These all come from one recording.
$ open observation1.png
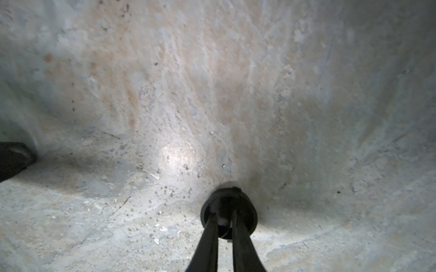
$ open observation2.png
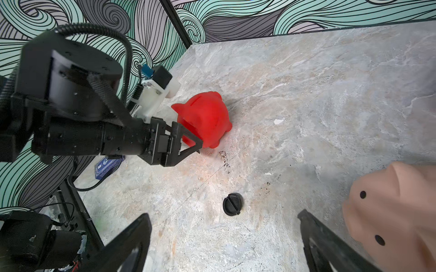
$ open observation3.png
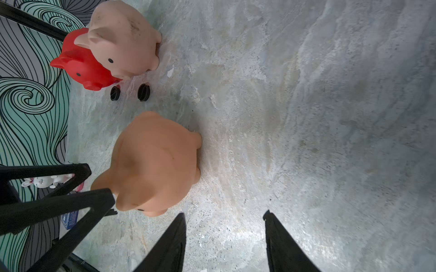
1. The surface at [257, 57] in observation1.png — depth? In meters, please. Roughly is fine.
0.08 m
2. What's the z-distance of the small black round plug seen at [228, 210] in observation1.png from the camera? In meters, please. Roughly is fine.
0.10 m
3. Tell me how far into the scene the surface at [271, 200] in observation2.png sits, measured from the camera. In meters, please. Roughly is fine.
0.26 m
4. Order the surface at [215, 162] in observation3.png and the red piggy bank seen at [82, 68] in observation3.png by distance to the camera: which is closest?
the surface at [215, 162] in observation3.png
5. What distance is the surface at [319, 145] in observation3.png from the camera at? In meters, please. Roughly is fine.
0.17 m
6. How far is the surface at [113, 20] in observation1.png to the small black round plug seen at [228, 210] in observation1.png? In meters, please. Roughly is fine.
0.12 m
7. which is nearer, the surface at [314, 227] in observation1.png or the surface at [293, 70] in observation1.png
the surface at [293, 70] in observation1.png
